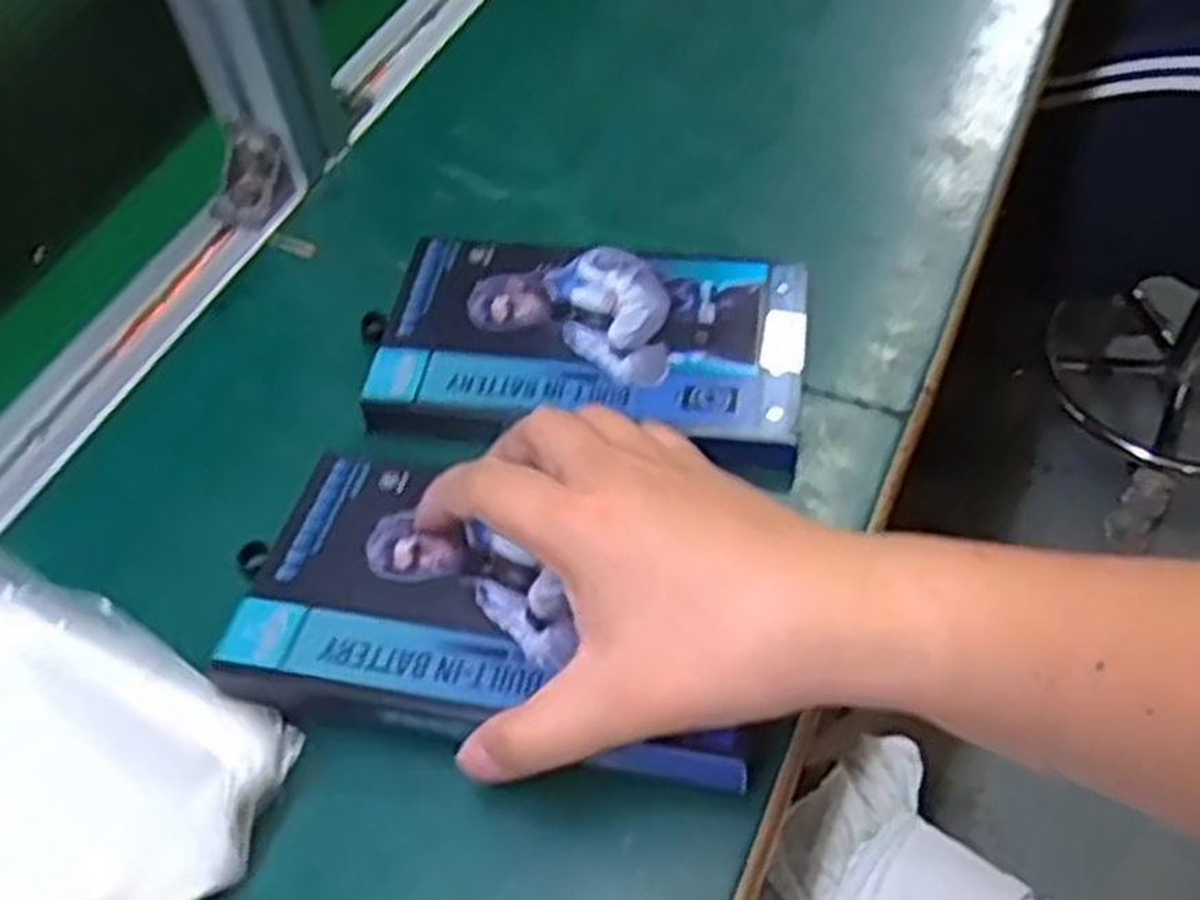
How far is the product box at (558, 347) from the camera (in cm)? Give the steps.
Opposite edges: (362, 330), (803, 372)
Actual size ≈ 17.6 cm
Apparent size = √((803 - 362)² + (372 - 330)²) = 443 px
Focal length ≈ 1090 px
Distance = focal length · actual size / apparent size = 1090 · 17.6 / 443 = 43.3 cm
